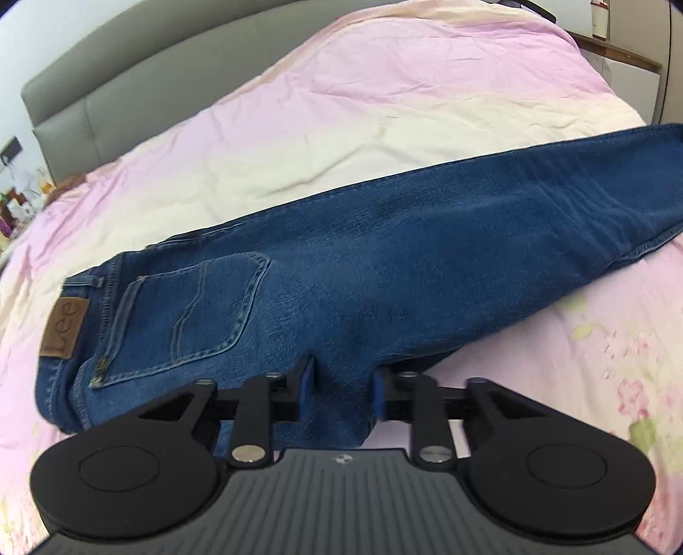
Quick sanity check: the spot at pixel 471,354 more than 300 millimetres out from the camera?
no
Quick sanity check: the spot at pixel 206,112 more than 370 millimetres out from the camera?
yes
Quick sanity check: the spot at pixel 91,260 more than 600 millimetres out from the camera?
no
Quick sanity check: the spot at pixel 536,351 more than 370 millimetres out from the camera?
no
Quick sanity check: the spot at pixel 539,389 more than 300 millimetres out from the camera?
no
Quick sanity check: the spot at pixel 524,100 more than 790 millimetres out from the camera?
no
